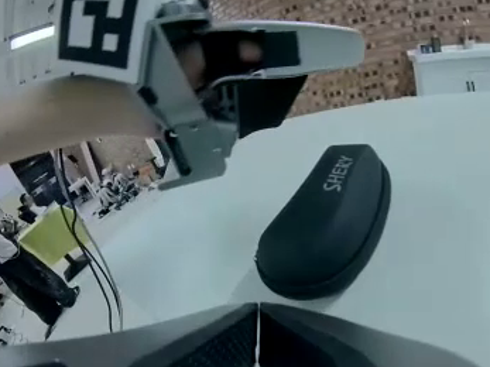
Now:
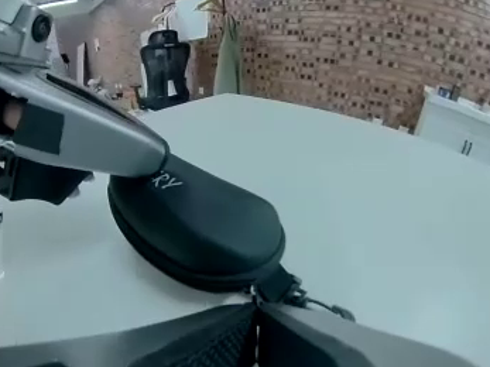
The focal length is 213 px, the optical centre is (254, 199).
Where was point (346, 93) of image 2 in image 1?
[341, 90]
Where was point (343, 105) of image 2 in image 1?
[343, 101]
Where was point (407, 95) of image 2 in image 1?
[395, 66]
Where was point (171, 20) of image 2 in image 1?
hidden
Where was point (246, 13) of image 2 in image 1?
hidden
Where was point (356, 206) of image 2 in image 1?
[440, 161]
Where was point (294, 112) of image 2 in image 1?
[327, 118]
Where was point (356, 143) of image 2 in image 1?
[398, 119]
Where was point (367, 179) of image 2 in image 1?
[431, 141]
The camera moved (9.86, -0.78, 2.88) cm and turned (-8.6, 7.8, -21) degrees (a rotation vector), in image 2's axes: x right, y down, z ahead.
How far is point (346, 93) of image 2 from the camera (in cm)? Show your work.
In image 1: (341, 90)
Lens distortion: too large to triangulate
Depth ≈ 171.0 cm
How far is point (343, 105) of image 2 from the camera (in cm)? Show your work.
In image 1: (343, 101)
Lens distortion: too large to triangulate
Depth ≈ 177.9 cm
